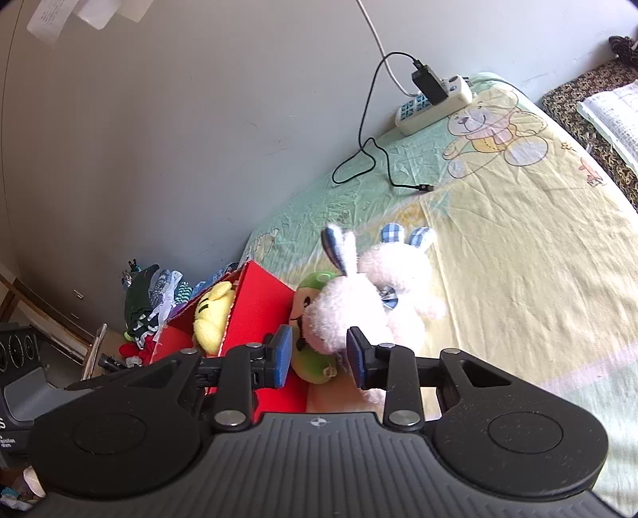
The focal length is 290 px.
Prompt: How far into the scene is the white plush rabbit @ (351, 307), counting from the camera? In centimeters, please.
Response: 23.4 centimeters

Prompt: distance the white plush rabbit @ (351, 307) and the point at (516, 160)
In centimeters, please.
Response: 28.5 centimeters

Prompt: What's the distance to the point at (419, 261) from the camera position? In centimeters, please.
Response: 28.3 centimeters

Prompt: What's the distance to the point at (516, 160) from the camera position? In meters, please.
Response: 0.303 meters

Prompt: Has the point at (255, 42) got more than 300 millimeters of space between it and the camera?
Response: yep

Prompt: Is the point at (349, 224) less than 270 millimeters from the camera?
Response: nope

